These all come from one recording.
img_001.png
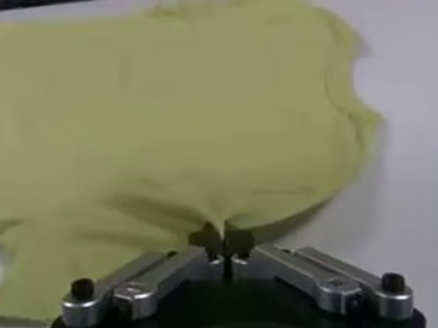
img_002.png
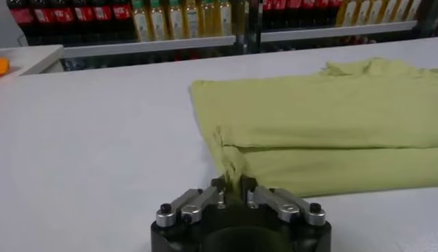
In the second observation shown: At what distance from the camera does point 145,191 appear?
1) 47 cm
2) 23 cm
2) 23 cm
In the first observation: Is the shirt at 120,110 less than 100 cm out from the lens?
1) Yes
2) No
1) Yes
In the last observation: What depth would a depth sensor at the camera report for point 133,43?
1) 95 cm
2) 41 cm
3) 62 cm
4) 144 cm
1) 95 cm
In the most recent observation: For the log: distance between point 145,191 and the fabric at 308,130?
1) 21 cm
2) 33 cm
1) 21 cm
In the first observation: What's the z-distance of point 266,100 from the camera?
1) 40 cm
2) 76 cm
1) 40 cm
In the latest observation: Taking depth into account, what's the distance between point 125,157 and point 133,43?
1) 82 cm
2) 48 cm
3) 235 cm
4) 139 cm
1) 82 cm
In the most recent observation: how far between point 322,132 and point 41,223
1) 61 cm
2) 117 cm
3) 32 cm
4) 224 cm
3) 32 cm
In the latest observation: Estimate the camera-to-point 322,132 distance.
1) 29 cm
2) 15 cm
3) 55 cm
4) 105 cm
1) 29 cm
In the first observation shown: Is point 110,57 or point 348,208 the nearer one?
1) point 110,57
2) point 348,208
2) point 348,208
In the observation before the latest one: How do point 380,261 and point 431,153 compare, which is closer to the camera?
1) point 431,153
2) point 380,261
2) point 380,261
